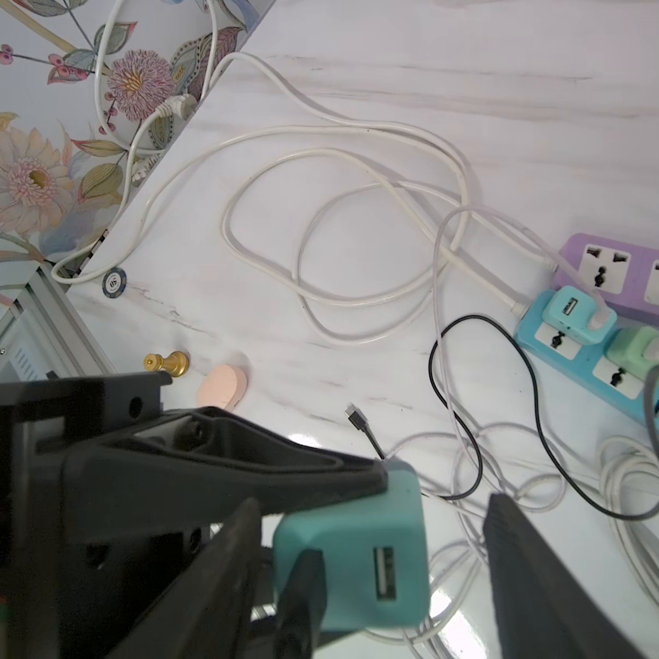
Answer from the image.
> to reach the teal charger block at (367, 536) the gripper should move how much each direction in its frame
In centimetres, please.
0.0 cm right / 0.1 cm down / 0.2 cm back.
